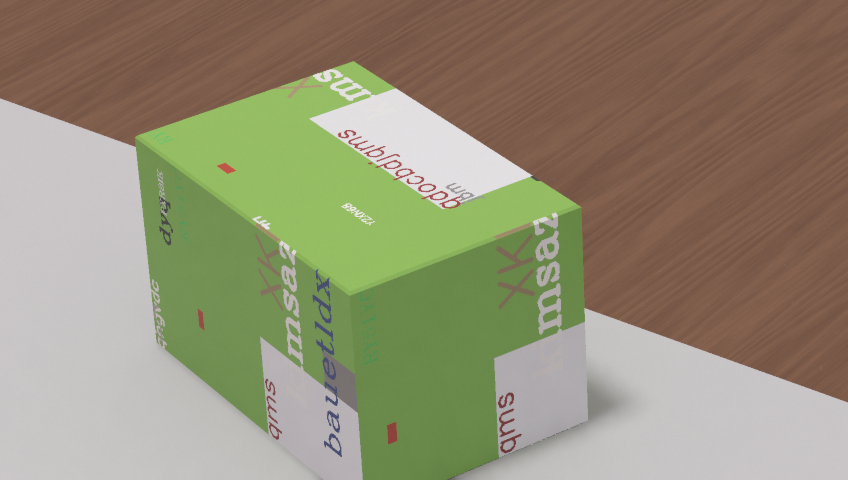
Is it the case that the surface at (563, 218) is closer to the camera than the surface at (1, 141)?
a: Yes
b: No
a: Yes
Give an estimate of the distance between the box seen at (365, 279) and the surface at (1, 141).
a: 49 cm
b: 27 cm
b: 27 cm
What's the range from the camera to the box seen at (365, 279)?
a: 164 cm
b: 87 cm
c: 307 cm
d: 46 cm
b: 87 cm
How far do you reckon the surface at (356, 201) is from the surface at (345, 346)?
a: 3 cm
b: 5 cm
b: 5 cm
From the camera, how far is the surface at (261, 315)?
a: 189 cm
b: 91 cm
b: 91 cm
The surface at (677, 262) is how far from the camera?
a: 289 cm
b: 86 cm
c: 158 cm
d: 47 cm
a: 289 cm
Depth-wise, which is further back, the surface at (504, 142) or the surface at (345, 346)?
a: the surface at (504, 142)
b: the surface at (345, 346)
a: the surface at (504, 142)
